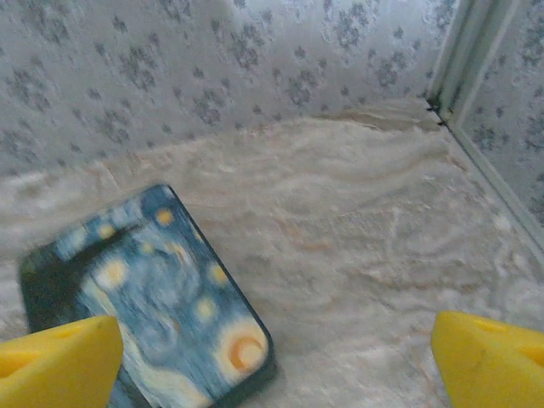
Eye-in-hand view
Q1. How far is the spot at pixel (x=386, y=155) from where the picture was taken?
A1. 14.9 in

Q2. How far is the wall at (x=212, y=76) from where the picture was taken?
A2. 14.4 in

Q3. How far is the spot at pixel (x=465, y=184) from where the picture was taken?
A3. 13.6 in

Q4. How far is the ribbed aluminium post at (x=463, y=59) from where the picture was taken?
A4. 15.9 in

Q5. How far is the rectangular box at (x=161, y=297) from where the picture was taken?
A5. 8.7 in

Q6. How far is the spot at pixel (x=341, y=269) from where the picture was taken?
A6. 11.9 in

